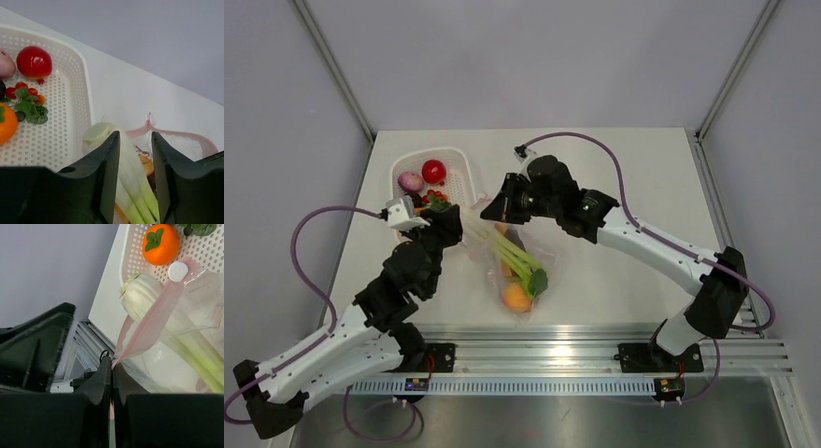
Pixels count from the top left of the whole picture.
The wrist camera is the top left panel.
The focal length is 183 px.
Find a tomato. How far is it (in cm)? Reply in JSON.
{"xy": [34, 62], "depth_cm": 41.0}
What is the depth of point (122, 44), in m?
0.652
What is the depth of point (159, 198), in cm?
11.1
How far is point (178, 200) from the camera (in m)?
0.062
